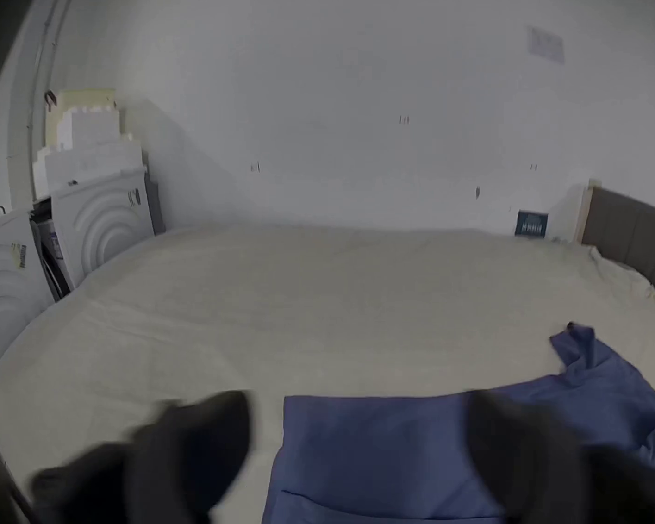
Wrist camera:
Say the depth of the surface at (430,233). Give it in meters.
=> In this image, the depth of the surface at (430,233) is roughly 0.964 meters.
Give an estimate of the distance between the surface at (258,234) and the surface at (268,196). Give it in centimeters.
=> A string stretched from the surface at (258,234) to the surface at (268,196) would measure 25.8 centimeters.
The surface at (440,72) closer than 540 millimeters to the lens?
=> no
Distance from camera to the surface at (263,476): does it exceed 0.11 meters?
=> yes
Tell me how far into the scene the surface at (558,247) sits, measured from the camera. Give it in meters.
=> From where the picture was taken, the surface at (558,247) is about 0.793 meters away.
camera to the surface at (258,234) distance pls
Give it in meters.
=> From the viewpoint of this photo, the surface at (258,234) is 0.990 meters away.
